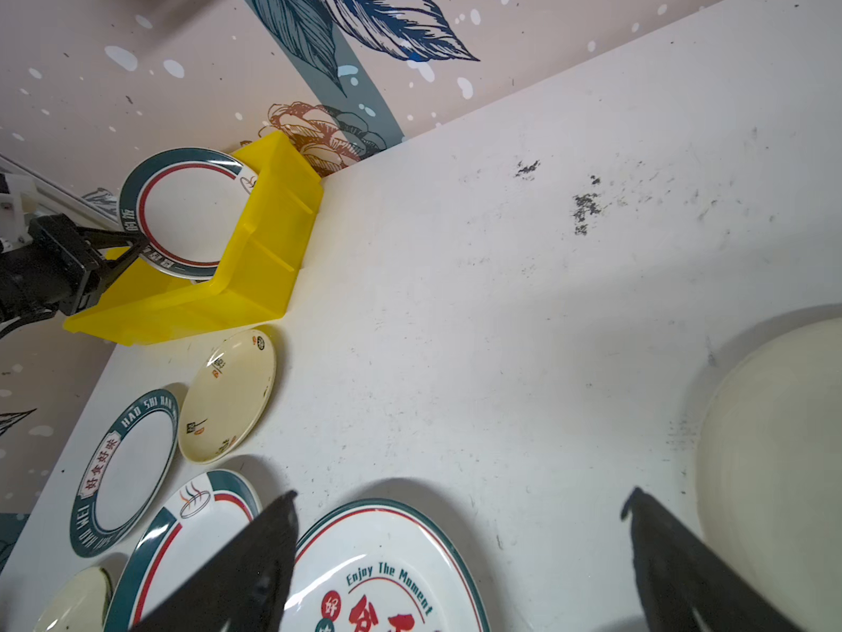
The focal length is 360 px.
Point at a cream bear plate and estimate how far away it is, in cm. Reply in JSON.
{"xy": [836, 462], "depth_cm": 19.9}
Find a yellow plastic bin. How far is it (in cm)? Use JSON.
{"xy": [152, 309], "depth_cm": 44.5}
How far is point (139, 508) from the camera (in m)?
0.418
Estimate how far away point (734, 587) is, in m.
0.064
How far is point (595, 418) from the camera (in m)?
0.261
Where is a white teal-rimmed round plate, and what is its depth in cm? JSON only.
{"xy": [187, 189], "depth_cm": 48.3}
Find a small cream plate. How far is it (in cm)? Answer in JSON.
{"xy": [233, 382], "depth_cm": 44.9}
